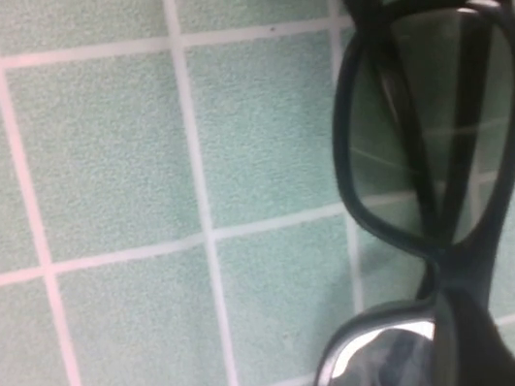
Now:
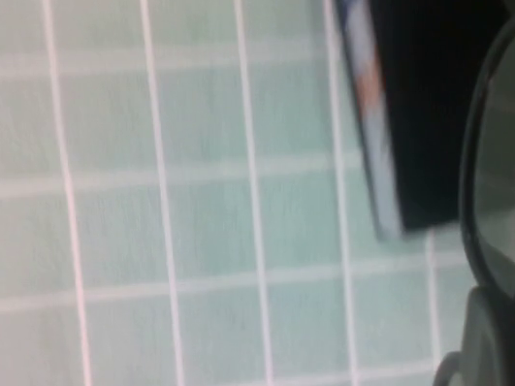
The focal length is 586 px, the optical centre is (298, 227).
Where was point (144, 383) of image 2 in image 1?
out of view
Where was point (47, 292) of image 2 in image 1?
out of view
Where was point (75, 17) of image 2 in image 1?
out of view
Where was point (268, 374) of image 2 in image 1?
[38, 245]
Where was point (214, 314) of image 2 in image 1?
out of view
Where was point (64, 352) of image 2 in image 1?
out of view
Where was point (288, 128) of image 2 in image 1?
out of view
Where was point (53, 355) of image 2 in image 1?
out of view
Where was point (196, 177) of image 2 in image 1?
out of view
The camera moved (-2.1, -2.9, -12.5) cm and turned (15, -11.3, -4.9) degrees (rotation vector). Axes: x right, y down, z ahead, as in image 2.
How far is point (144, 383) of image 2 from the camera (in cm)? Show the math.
Same point in image 1: out of view, so can't triangulate
Depth by eye ≈ 26.4 cm
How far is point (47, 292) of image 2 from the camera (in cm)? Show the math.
Same point in image 1: out of view, so can't triangulate
Depth by eye ≈ 25.6 cm
